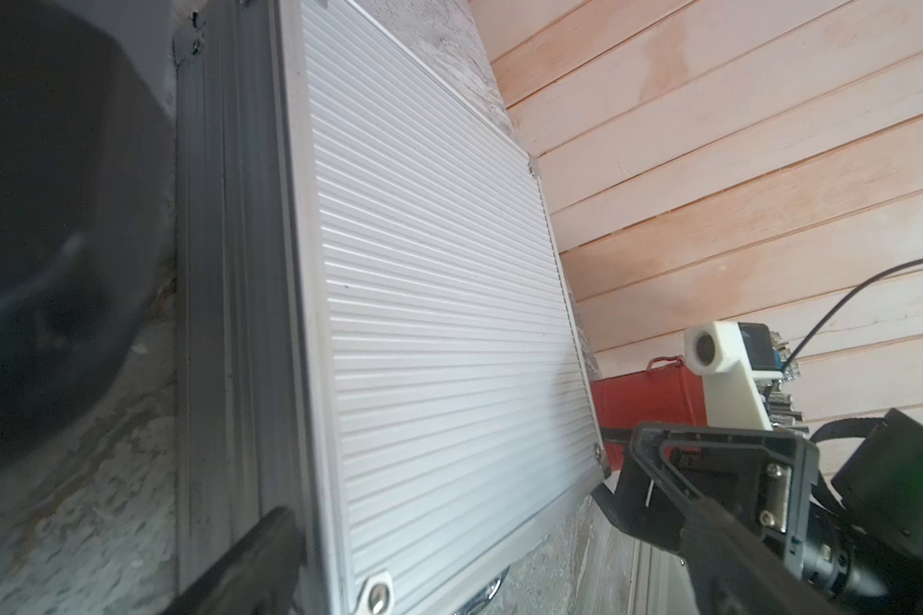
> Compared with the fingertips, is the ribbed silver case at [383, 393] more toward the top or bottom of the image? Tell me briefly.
The ribbed silver case at [383, 393] is closer to the top edge than the fingertips.
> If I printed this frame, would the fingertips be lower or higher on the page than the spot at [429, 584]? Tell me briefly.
The fingertips are higher in the frame.
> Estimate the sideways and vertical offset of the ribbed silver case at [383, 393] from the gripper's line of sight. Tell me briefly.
Slide 3 centimetres left and 1 centimetre up.
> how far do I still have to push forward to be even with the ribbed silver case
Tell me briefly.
It's 3 centimetres.
